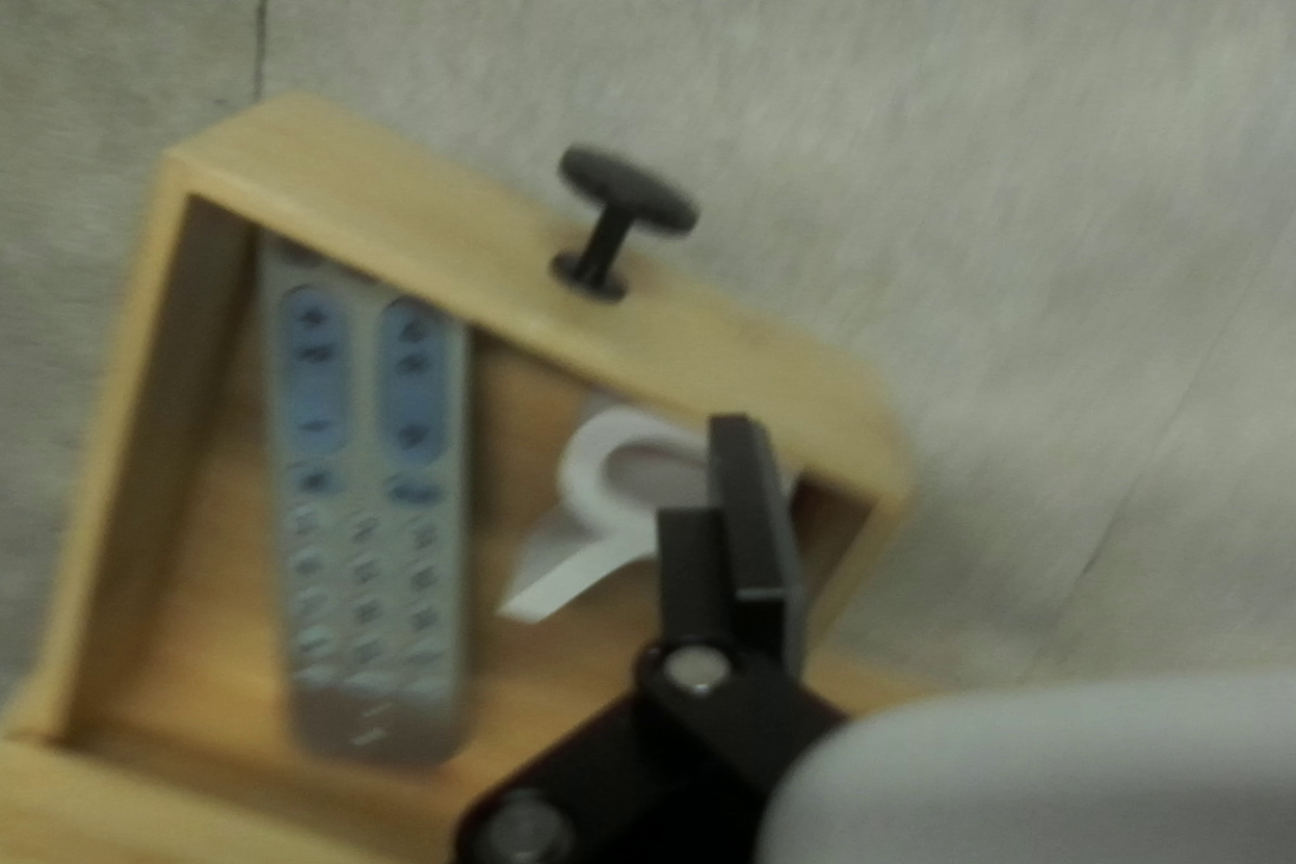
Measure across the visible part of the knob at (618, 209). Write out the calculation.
Physical size ≈ 2.8 cm
Edge pixels: (580, 287), (640, 167)
Size in the image = √((640 − 580)² + (287 − 167)²) = 134 px
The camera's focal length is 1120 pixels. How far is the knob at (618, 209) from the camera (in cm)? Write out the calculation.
Depth = focal length × physical size ÷ size in the image = 1120 × 2.8 ÷ 134 = 23.4 cm
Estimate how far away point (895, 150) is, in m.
0.332
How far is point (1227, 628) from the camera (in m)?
0.408
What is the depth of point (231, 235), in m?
0.245
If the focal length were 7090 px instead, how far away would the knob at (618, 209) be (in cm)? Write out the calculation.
Depth = focal length × physical size ÷ size in the image = 7090 × 2.8 ÷ 134 = 148.1 cm
